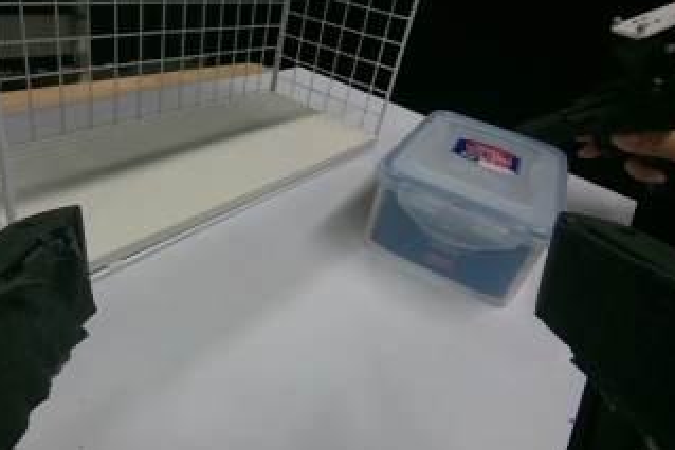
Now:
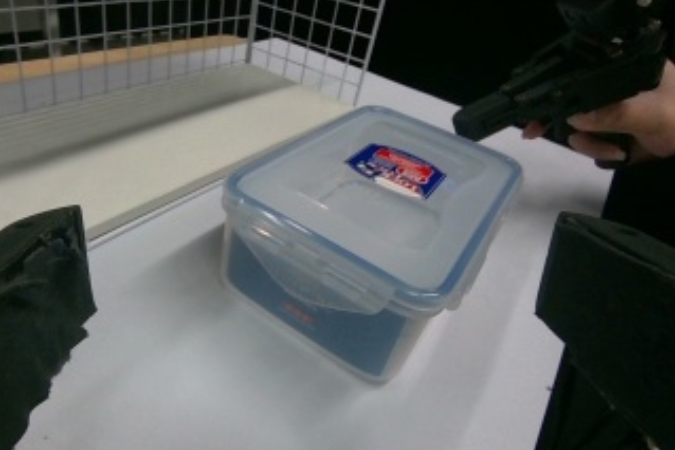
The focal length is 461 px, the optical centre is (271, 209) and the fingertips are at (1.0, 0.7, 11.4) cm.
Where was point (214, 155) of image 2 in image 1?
[241, 180]
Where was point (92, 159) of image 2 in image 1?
[126, 180]
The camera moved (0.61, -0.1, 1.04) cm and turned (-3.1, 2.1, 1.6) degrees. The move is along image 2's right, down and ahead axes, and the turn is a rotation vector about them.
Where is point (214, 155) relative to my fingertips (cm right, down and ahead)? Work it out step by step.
Match in image 1: (241, 180)
Lens distortion: small
Without the rotation = (241, 180) rotated by (3.1, -2.1, -1.6) degrees = (223, 156)
Disparity in x = 223 - 214 = 9 px, too small to triangulate
Depth ≈ 36.4 cm
Right of the camera = (x - centre x) * depth / focal length = (214 - 271) * 36.4 / 461 = -4.5 cm
Down from the camera = (y - centre y) * depth / focal length = (155 - 209) * 36.4 / 461 = -4.3 cm
From the fingertips = (right, down, depth) - fingertips = (-4.5, -4.3, 36.4) - (1.0, 0.7, 11.4) = (-5.5, -5.0, 25.0) cm
Between the fingers? no
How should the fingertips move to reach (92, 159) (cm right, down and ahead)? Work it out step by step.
Match in image 1: (126, 180)
Lens distortion: small, but the point shifts too little to triangulate reliably
Depth ≈ 32.9 cm
Right of the camera = (x - centre x) * depth / focal length = (92 - 271) * 32.9 / 461 = -12.8 cm
Down from the camera = (y - centre y) * depth / focal length = (159 - 209) * 32.9 / 461 = -3.6 cm
From the fingertips = (right, down, depth) - fingertips = (-12.8, -3.6, 32.9) - (1.0, 0.7, 11.4) = (-13.8, -4.3, 21.5) cm
Between the fingers? no
